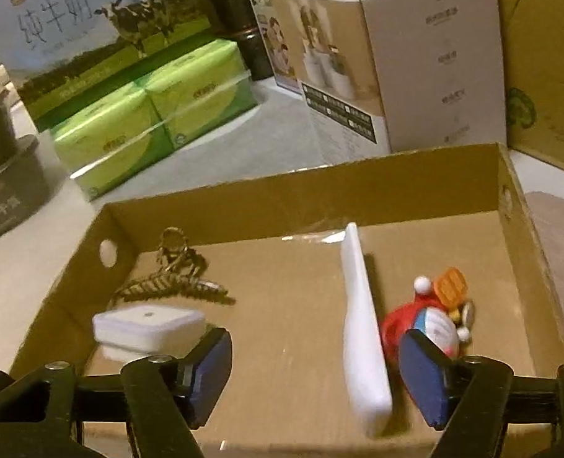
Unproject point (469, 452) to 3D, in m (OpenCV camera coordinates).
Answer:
(0.028, 0.034, 0.060)

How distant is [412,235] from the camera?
0.34 metres

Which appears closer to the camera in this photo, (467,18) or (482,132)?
(467,18)

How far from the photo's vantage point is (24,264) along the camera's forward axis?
494mm

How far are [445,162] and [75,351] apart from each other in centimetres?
31.4

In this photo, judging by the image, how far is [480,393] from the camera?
0.08 m

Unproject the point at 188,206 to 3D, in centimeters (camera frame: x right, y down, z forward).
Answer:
(-7.8, -1.8, 38.1)

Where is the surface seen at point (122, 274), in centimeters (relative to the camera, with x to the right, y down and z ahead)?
(-14.5, 4.1, 40.2)

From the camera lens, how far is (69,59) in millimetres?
512

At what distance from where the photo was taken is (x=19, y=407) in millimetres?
73

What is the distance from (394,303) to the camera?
0.30 metres

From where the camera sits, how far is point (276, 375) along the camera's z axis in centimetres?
29.0

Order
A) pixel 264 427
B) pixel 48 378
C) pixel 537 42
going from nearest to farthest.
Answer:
pixel 48 378 < pixel 264 427 < pixel 537 42

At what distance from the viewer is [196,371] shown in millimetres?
98

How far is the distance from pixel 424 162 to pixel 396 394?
163mm

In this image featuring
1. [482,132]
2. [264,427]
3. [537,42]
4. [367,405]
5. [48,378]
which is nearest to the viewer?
[48,378]

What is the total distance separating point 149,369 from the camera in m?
0.09

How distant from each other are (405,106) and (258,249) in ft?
0.54

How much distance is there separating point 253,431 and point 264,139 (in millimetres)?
352

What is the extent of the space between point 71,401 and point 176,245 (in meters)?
0.31

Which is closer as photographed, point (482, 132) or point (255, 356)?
point (255, 356)

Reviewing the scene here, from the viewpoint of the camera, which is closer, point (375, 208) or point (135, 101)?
point (375, 208)

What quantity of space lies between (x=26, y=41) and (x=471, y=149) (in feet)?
1.68
